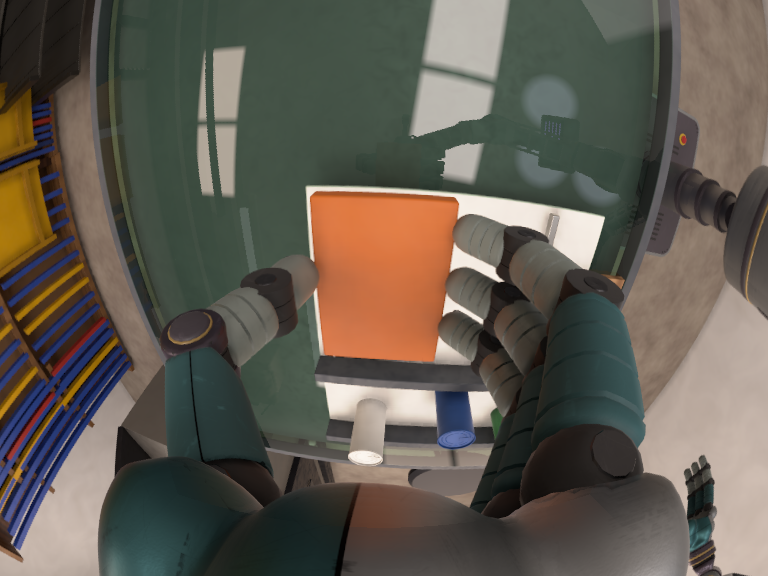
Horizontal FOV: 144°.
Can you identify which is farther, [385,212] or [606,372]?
[385,212]

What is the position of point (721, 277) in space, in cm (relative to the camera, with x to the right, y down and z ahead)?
(240.5, -7.5, 120.6)

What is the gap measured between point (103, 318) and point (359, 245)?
2613 millimetres

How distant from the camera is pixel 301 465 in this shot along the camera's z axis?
5.179 feet

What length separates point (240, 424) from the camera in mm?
89

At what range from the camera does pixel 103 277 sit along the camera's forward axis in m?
1.551

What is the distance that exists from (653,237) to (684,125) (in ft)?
1.627

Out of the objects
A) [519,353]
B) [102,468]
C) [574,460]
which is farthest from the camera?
[102,468]

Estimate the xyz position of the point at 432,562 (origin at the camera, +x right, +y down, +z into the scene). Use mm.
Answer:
(6, 32, 25)

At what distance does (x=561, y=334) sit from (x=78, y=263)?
264.3 cm

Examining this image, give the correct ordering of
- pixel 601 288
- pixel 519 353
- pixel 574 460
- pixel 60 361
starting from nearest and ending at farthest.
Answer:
pixel 574 460 < pixel 601 288 < pixel 519 353 < pixel 60 361

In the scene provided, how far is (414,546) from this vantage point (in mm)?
28

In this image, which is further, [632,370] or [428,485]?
[428,485]

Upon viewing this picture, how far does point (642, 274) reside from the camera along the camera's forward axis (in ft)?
4.199

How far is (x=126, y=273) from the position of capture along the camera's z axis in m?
0.503

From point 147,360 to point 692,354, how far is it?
4.465 metres

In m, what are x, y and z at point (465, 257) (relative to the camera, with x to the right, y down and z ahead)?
(0.121, -0.045, 0.441)

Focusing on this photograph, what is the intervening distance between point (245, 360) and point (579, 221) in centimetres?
46.8

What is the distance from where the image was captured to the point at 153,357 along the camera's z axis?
1.921 meters

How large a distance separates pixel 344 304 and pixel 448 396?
1.298 feet

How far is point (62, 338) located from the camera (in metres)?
1.225

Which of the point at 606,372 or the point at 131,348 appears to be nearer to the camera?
the point at 606,372

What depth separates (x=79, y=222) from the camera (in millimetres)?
1328
